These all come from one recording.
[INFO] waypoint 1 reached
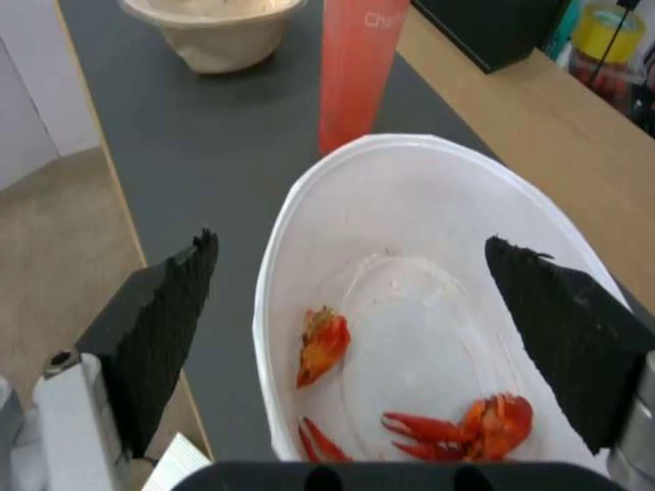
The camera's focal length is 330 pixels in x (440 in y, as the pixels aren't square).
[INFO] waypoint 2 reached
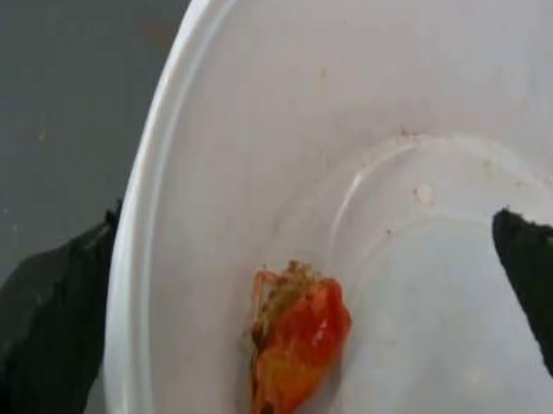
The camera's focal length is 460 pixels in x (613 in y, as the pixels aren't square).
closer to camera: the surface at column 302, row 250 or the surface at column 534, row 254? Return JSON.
{"result": "surface at column 534, row 254"}
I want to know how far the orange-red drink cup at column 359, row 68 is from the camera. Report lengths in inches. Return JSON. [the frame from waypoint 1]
{"result_in": 11.5}
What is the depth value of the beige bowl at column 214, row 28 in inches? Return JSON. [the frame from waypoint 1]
{"result_in": 13.7}
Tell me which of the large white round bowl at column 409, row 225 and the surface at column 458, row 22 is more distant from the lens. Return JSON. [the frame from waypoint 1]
{"result": "surface at column 458, row 22"}
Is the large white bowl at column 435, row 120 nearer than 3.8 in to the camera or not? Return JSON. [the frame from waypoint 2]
{"result": false}
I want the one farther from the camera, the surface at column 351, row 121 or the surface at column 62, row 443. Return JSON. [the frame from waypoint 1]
{"result": "surface at column 351, row 121"}
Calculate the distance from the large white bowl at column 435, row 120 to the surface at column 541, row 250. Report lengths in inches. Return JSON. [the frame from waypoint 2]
{"result_in": 4.4}
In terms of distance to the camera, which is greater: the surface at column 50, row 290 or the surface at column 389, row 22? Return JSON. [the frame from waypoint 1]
{"result": "surface at column 50, row 290"}
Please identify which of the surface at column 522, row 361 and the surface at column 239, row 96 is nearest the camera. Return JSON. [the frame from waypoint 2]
{"result": "surface at column 239, row 96"}
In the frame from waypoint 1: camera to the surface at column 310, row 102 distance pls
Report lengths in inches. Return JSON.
{"result_in": 16.4}
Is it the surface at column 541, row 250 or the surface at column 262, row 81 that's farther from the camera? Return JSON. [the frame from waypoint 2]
{"result": "surface at column 262, row 81"}
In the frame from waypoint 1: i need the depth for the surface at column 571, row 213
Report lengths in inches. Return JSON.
{"result_in": 15.0}
